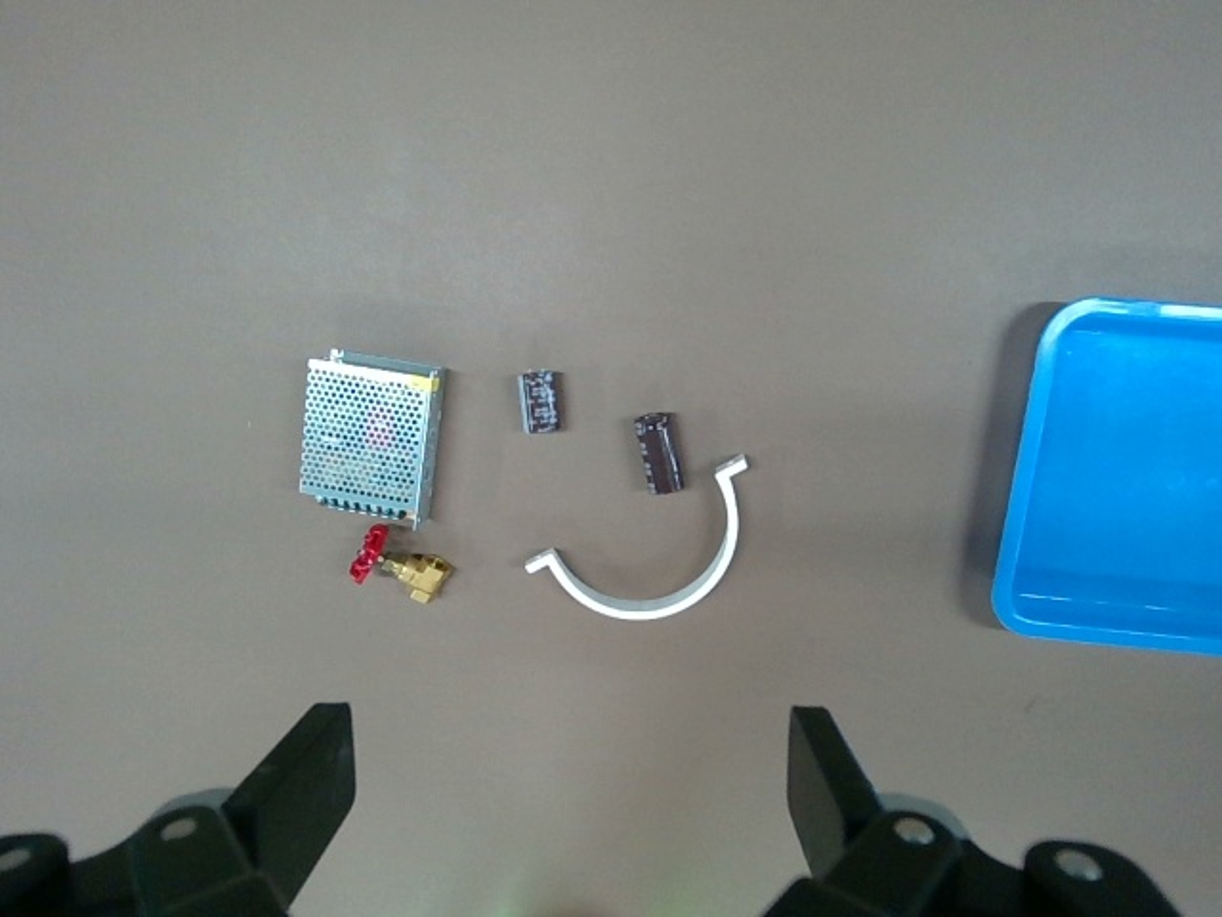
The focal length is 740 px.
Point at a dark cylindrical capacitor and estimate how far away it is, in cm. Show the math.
Position in the image: (655, 428)
Endpoints: (652, 413), (665, 494)
Size in the image = √((665 − 652)² + (494 − 413)²) = 82 px
True size ≈ 6.5 cm
Distance = focal length × true size / size in the image = 740 × 6.5 / 82 = 58.7 cm
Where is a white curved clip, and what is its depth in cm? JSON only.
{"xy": [631, 610], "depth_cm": 61.4}
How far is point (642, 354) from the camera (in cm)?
59.2
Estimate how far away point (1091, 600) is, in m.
0.601
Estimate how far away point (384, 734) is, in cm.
67.0
